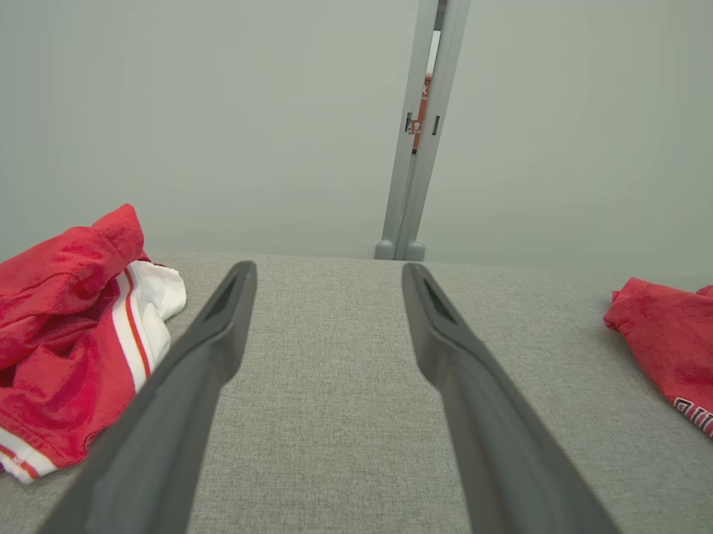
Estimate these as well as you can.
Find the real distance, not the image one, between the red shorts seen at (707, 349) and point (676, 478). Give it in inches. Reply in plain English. The distance separating the red shorts seen at (707, 349) and point (676, 478) is roughly 3.8 inches.
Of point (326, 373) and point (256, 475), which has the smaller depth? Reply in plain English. Between point (326, 373) and point (256, 475), the one more in the foreground is point (256, 475).
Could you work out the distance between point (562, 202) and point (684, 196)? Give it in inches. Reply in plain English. The Euclidean distance from point (562, 202) to point (684, 196) measures 10.8 inches.
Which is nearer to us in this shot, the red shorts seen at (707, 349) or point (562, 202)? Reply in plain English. Between the red shorts seen at (707, 349) and point (562, 202), the one that comes first in depth is the red shorts seen at (707, 349).
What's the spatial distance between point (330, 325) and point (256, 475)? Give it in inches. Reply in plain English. Point (330, 325) and point (256, 475) are 5.4 inches apart.
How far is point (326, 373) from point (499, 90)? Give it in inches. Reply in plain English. Taking depth into account, point (326, 373) and point (499, 90) are 24.4 inches apart.
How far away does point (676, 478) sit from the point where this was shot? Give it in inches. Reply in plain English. Along the camera's viewing axis, point (676, 478) is 9.2 inches out.
